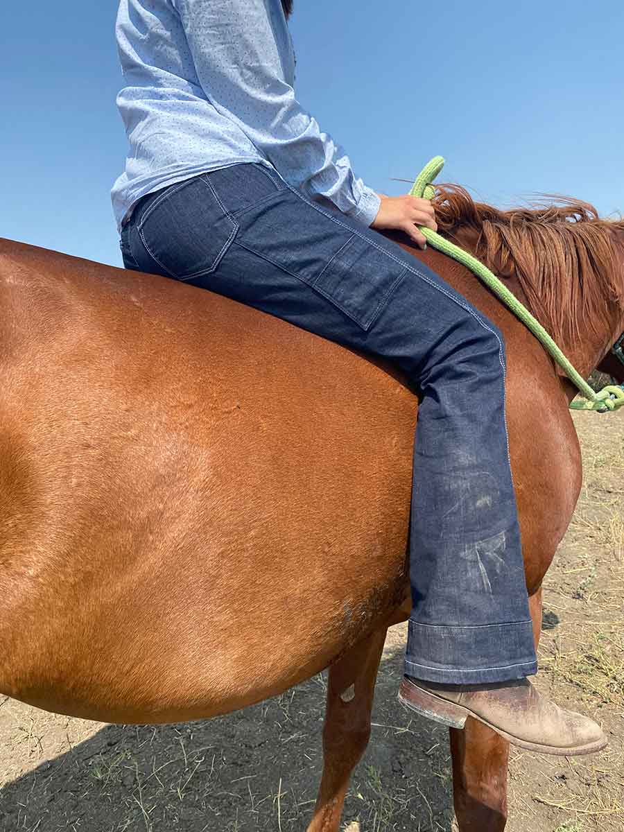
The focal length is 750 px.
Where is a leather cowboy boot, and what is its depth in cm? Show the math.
Position in the image: (507, 714)
Edge pixels: (400, 687), (607, 740)
Size in pixels = √((607 - 400)² + (740 - 687)²) = 214 px
True size ≈ 26.2 cm
Distance = focal length × true size / size in pixels = 750 × 26.2 / 214 = 91.8 cm
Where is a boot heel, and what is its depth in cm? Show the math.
Position in the image: (431, 706)
Edge pixels: (399, 689), (465, 722)
Size in pixels = √((465 - 399)² + (722 - 689)²) = 74 px
True size ≈ 9.1 cm
Distance = focal length × true size / size in pixels = 750 × 9.1 / 74 = 92.2 cm
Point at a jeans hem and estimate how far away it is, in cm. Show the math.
Position in the image: (470, 652)
Edge pixels: (405, 654), (533, 650)
Size in pixels = √((533 - 405)² + (654 - 650)²) = 128 px
True size ≈ 15.4 cm
Distance = focal length × true size / size in pixels = 750 × 15.4 / 128 = 90.2 cm
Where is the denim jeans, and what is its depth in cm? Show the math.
Position in the image: (408, 333)
Edge pixels: (234, 166), (533, 670)
Size in pixels = √((533 - 234)² + (670 - 166)²) = 586 px
True size ≈ 71.9 cm
Distance = focal length × true size / size in pixels = 750 × 71.9 / 586 = 92.0 cm
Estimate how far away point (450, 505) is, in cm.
91.2
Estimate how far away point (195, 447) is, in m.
0.82
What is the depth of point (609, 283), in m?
1.24
